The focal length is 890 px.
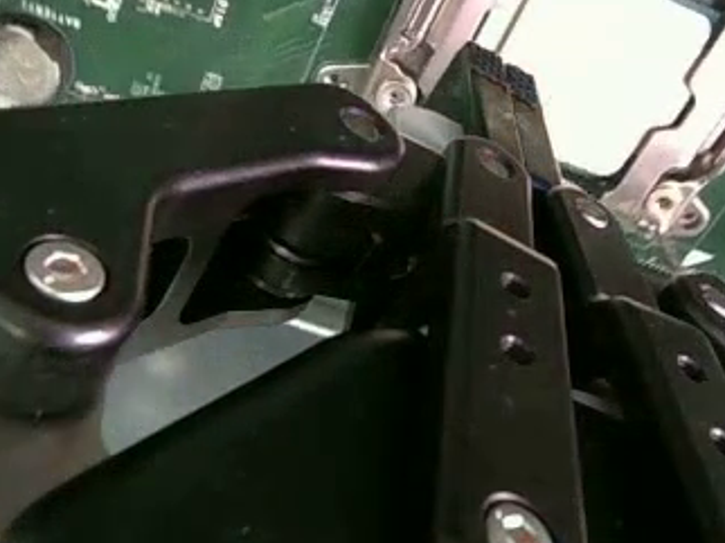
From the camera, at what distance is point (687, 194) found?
205 millimetres

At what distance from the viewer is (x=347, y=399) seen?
80 millimetres

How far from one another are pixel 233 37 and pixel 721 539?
0.492 ft

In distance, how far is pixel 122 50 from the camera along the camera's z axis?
0.640 ft

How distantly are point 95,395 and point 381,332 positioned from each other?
2.8 centimetres

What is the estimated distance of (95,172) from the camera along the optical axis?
8.5 cm

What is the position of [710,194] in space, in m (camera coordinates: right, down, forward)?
(0.085, -0.019, 0.213)

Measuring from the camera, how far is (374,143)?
0.11 meters

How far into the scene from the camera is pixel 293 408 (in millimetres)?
77

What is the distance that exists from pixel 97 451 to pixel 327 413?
0.02m

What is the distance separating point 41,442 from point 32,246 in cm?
1.6

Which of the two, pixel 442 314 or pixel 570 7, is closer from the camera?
pixel 442 314

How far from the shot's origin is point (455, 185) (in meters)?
0.11

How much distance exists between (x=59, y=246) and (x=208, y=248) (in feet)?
0.09

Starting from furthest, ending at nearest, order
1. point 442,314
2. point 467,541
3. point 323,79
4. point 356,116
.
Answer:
point 323,79 → point 356,116 → point 442,314 → point 467,541

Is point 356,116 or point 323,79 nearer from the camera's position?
point 356,116

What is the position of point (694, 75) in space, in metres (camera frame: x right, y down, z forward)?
(0.071, -0.042, 0.184)

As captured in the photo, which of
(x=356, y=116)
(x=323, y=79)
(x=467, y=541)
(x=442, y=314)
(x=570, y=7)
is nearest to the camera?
(x=467, y=541)

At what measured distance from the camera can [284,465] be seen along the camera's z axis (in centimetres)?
7.2

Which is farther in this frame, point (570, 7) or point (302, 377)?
point (570, 7)

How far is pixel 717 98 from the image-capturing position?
18.7 centimetres

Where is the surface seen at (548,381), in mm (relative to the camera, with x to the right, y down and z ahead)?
(17, 10, 83)

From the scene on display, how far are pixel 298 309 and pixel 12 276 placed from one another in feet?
0.15
